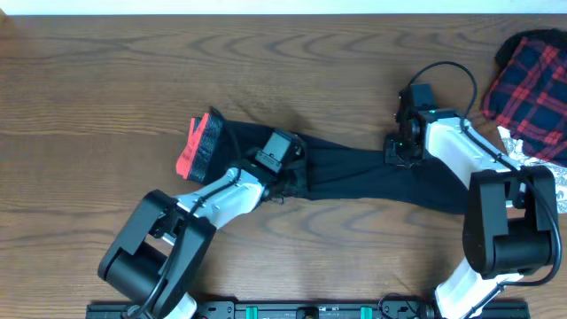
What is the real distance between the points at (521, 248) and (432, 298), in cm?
26.8
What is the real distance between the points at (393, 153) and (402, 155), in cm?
2.7
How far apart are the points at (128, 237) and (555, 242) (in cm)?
50.0
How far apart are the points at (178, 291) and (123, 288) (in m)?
0.061
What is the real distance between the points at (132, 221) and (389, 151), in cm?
55.8
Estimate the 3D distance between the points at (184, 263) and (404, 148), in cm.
51.6
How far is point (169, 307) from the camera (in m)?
0.475
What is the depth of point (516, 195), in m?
0.512
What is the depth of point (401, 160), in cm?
84.4
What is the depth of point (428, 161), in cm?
84.3
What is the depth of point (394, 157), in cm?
84.6
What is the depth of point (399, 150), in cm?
82.7
